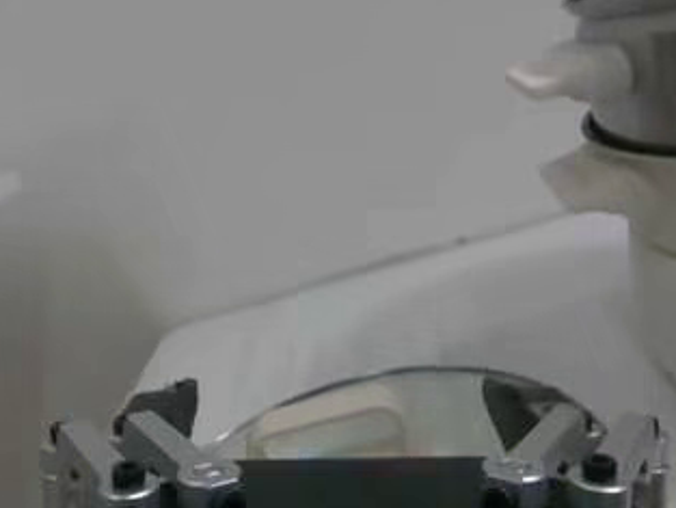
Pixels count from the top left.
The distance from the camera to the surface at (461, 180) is 705 millimetres.
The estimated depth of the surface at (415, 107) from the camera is 682 millimetres.
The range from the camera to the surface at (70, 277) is 743 millimetres.
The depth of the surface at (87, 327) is 761 millimetres.
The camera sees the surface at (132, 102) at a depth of 683 millimetres.
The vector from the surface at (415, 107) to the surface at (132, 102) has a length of 276 millimetres.
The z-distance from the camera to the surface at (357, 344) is 581 millimetres.
